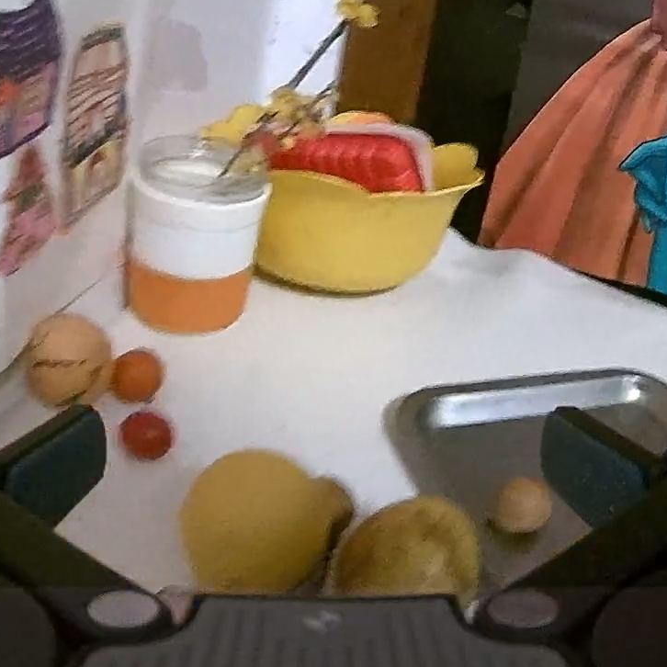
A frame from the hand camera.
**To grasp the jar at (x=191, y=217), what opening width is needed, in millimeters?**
The jar at (x=191, y=217): about 77 mm.

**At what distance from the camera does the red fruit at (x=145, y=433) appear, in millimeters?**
About 306 mm from the camera.

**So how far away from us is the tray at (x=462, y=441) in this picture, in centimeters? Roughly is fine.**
Approximately 37 cm.

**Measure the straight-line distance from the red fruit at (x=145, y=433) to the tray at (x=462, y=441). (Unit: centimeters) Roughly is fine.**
That's roughly 17 cm.

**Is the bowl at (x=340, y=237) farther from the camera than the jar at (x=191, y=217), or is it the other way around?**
The bowl.

